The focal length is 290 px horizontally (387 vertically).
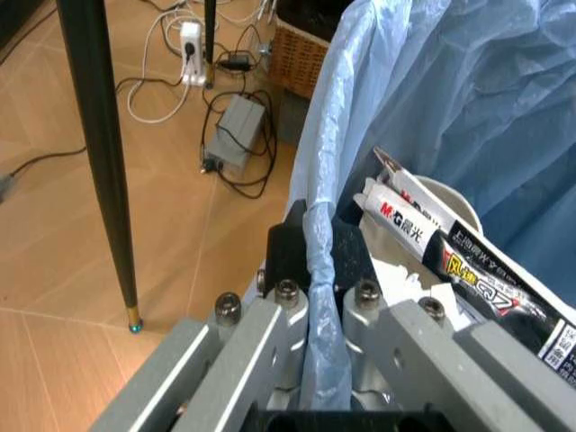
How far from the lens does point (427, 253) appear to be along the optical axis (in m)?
0.161

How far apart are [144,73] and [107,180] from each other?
88.9cm

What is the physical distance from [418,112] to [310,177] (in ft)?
0.384

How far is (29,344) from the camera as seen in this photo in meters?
0.699

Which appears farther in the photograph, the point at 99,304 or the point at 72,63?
the point at 99,304

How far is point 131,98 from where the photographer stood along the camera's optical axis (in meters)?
1.105

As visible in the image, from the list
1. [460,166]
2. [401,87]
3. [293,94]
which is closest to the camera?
[401,87]

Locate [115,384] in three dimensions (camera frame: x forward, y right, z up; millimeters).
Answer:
(688, -405, -298)

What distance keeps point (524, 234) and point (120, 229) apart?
551 mm

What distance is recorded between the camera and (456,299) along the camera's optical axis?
15.1cm

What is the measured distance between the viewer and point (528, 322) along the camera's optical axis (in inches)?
5.16

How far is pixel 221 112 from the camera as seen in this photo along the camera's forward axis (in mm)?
1142

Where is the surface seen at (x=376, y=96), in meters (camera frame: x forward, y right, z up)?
(0.160, 0.050, 0.050)

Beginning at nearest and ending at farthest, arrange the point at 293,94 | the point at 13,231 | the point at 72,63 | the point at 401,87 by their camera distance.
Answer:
the point at 401,87 → the point at 72,63 → the point at 13,231 → the point at 293,94

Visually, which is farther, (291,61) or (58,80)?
(58,80)

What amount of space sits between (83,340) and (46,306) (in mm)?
126

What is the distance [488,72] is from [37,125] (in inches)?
49.96

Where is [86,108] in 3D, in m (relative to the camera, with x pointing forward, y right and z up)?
(0.368, -0.253, 0.104)

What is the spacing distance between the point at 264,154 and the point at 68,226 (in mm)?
632

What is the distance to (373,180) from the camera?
0.198 metres

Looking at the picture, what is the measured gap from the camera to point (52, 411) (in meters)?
0.648

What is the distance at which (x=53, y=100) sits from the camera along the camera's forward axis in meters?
1.044

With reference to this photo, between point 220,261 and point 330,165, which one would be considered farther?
point 220,261
